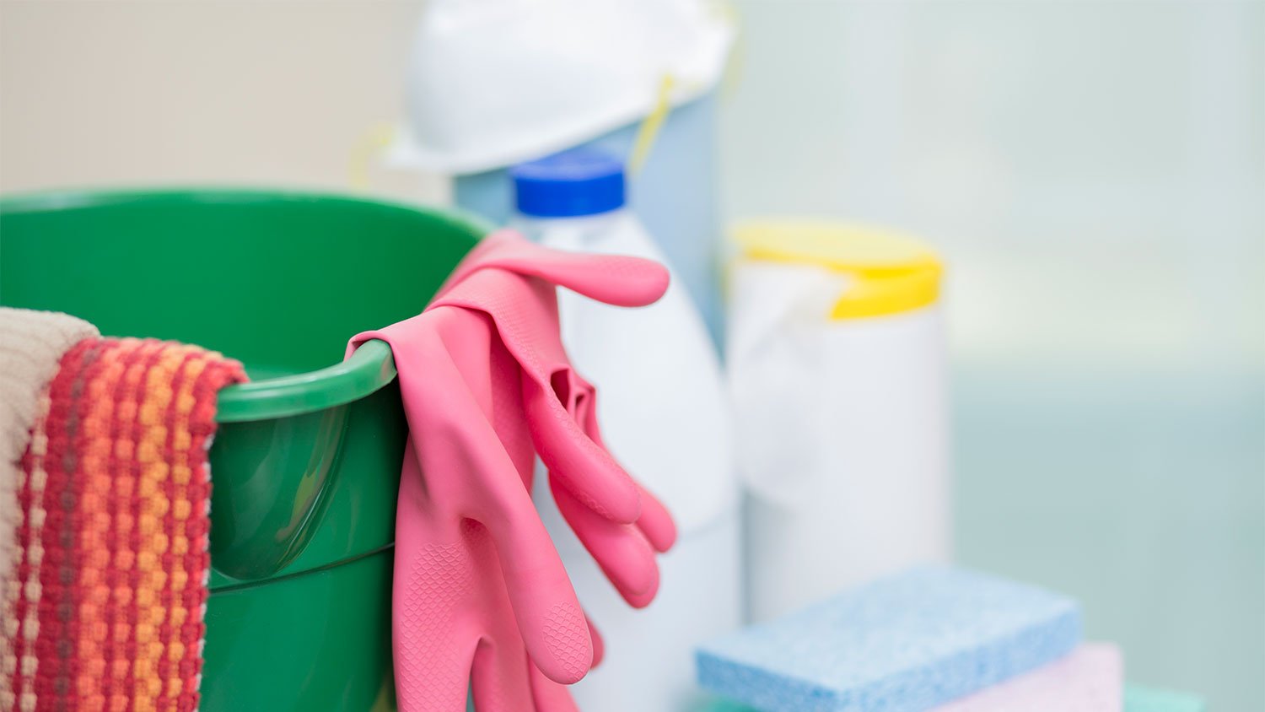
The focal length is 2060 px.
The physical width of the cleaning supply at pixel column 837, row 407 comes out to 9.3 centimeters.
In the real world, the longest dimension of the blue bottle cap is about 4.4 centimeters.
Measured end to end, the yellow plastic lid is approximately 9.6 centimeters.
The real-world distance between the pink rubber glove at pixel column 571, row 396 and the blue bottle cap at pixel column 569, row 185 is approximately 15.7 centimeters.
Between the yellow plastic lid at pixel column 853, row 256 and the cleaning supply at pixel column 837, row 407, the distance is 7.5 centimeters.
